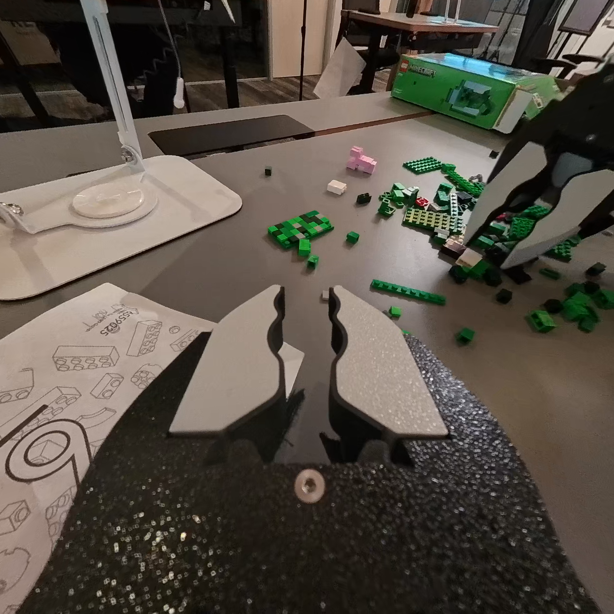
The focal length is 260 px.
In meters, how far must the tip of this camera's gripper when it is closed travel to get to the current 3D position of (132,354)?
0.122

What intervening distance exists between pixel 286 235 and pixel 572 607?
10.02 inches

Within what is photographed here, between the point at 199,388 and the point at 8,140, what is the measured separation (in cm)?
51.0

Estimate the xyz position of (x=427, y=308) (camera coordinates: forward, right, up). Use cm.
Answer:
(22.0, 10.3, -0.1)

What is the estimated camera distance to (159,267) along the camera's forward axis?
0.224 m

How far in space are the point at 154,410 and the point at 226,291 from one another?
154 mm

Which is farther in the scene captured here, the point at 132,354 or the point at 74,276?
the point at 74,276

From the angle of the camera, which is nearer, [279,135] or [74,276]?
[74,276]

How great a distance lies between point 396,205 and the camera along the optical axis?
322mm

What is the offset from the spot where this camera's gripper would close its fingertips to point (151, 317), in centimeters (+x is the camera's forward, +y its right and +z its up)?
(4.4, -11.4, -1.7)

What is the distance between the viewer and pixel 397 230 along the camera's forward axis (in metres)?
0.289

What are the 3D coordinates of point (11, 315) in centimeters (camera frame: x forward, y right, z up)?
(18.2, -20.9, -0.6)

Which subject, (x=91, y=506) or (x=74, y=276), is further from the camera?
(x=74, y=276)

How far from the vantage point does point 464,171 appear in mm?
405

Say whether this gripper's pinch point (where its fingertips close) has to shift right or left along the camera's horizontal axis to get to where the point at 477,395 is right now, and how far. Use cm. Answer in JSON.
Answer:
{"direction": "right", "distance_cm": 11.5}

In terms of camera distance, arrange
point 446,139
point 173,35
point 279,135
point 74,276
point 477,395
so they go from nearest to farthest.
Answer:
1. point 477,395
2. point 74,276
3. point 279,135
4. point 446,139
5. point 173,35

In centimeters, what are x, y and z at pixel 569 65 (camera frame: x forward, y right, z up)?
(147.7, 150.4, 138.7)

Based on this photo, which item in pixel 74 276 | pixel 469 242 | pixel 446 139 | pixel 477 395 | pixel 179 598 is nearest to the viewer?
pixel 179 598

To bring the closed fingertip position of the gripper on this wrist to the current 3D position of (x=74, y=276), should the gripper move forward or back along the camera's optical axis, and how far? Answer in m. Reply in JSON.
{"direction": "forward", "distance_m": 0.061}

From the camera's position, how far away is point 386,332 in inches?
3.74

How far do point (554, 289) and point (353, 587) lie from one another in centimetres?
31.9

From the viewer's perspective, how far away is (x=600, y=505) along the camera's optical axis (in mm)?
141

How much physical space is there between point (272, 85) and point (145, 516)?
14.421ft

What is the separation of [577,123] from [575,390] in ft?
0.666

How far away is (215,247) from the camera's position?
0.806 ft

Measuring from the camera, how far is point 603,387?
0.187 m

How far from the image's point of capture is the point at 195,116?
17.81 inches
